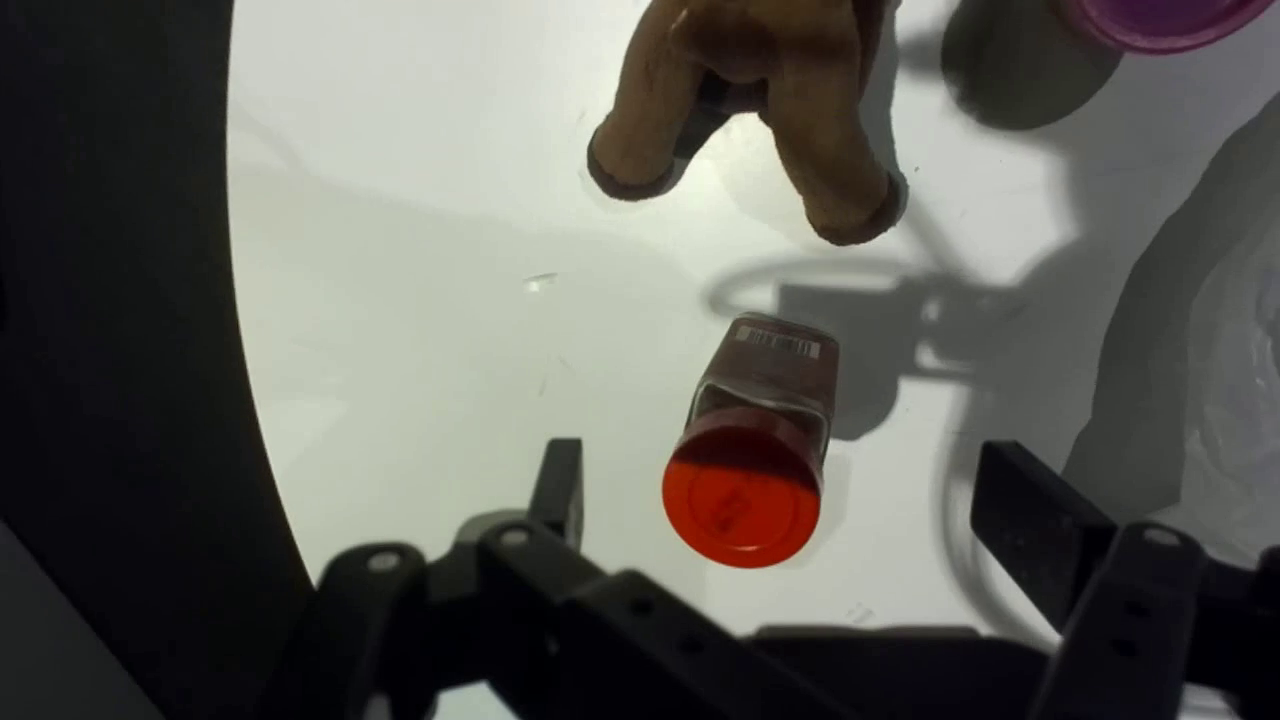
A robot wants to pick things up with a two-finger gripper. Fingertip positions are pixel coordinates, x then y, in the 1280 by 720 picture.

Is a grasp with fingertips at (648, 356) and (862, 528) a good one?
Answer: Yes

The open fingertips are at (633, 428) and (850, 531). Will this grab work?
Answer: Yes

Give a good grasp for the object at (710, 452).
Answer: [[653, 418], [860, 486]]

